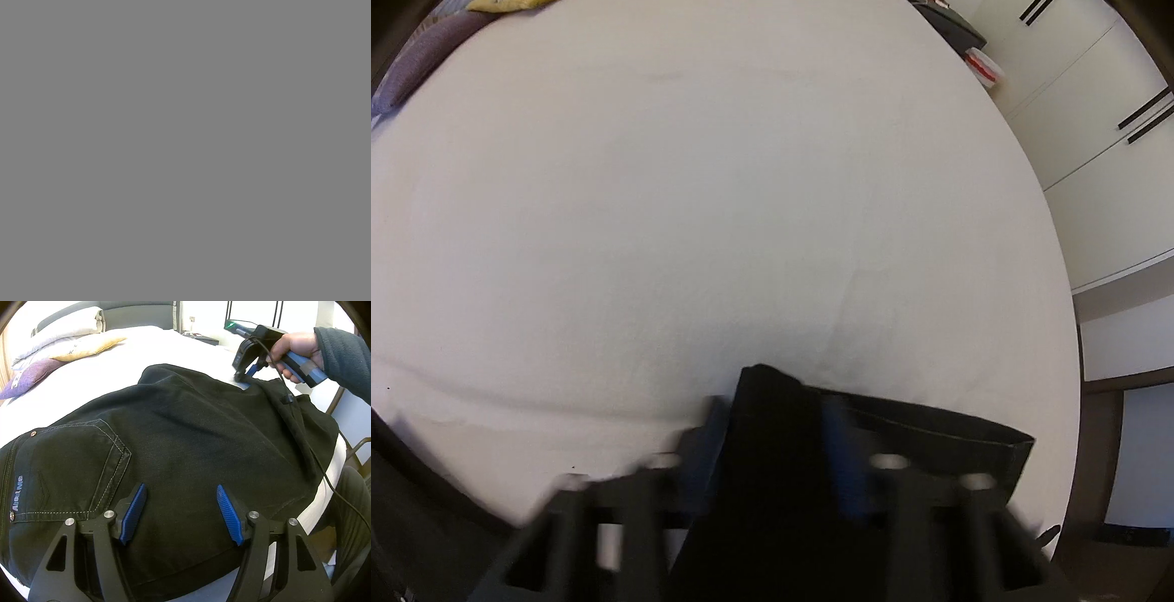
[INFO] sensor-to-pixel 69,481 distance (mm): 105
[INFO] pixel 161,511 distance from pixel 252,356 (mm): 299
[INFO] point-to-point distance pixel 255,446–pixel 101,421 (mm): 180
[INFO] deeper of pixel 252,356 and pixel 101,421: pixel 252,356
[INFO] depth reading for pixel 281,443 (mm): 182
